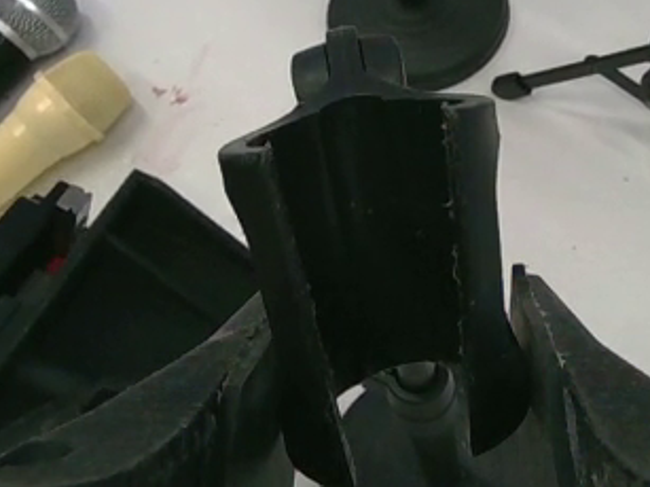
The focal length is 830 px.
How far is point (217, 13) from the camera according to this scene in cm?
53.7

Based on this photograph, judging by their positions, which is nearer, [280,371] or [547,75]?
[280,371]

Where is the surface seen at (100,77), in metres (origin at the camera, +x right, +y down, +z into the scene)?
(-0.126, -0.095, 0.491)

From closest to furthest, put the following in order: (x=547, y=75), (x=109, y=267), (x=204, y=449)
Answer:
(x=204, y=449), (x=109, y=267), (x=547, y=75)

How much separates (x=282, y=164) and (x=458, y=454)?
0.282 meters

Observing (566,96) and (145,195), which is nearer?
(145,195)

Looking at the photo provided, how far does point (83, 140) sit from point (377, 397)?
230 millimetres

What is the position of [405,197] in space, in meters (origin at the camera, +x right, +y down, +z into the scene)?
(0.011, -0.006, 0.114)

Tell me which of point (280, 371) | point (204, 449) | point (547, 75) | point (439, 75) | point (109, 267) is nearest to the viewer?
point (204, 449)

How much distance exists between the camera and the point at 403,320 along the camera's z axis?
0.121m

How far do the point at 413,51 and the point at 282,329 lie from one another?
1.267ft

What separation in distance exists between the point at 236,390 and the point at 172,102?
0.441 m

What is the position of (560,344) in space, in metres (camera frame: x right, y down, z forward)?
(0.030, 0.013, 0.105)

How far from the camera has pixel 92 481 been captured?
0.066 metres

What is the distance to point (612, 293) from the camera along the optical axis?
405 mm

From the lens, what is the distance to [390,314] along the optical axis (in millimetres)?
121

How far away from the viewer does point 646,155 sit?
427mm

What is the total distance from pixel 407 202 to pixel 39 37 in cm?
46.6

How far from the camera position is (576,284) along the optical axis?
411mm

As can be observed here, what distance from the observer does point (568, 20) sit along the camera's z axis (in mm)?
472

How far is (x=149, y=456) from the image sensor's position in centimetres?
7.7

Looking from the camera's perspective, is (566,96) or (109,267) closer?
(109,267)

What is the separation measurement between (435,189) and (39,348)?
131 millimetres
